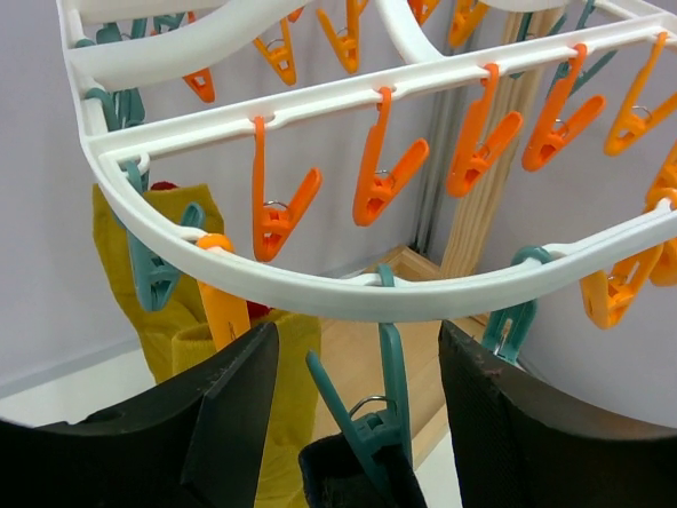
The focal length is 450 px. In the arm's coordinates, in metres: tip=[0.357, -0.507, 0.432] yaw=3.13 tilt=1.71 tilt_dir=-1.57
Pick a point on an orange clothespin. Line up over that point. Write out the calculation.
Orange clothespin: at (547, 142)
Where the gripper would land: (353, 332)
Gap right in the image ≈ 0.122 m
Gap up in the image ≈ 0.171 m
Image right, in the arm's axes = (cos(yaw), sin(yaw)) = (cos(3.13), sin(3.13)) = (-1.000, 0.012)
Image up, in the arm's axes = (-sin(yaw), cos(yaw)) = (-0.012, -1.000)
Move = gap right * image right + gap up * image up = 0.122 * (-1.000, 0.012) + 0.171 * (-0.012, -1.000) = (-0.124, -0.170) m
New position = tip + move = (0.357, -0.507) + (-0.124, -0.170) = (0.233, -0.677) m
Length of the move = sqrt((-0.124)^2 + (-0.170)^2) = 0.210 m
Lined up before moving (within 0.02 m)? 0.210 >= 0.02, so no
